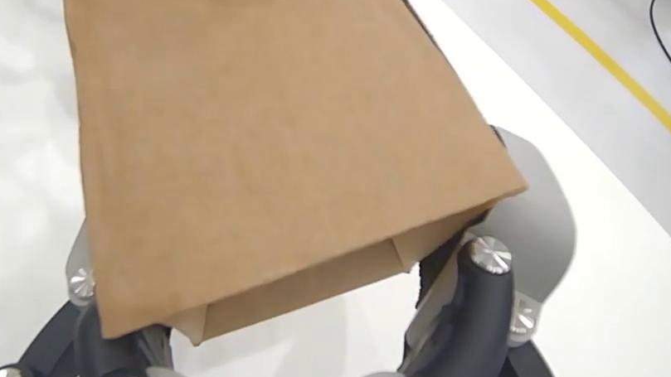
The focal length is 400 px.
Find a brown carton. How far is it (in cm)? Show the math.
Position in the image: (282, 139)
Edges: (82, 162), (470, 99)
Size in pixels = √((470 - 82)² + (162 - 99)²) = 393 px
True size ≈ 7.7 cm
Depth = focal length · true size / size in pixels = 400 · 7.7 / 393 = 7.8 cm
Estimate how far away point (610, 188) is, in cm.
29.1
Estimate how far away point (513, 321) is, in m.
0.073
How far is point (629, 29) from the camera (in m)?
1.666
